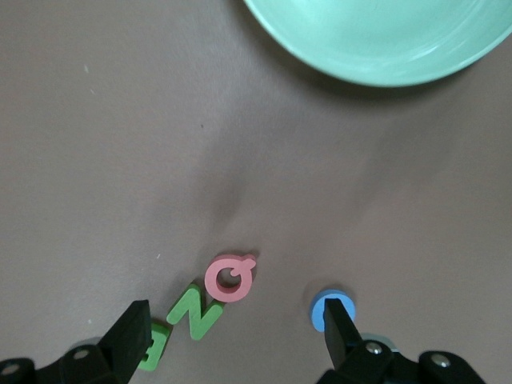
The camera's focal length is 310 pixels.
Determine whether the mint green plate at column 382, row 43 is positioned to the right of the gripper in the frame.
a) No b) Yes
b
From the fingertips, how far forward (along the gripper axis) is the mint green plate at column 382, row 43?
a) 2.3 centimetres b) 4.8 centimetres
b
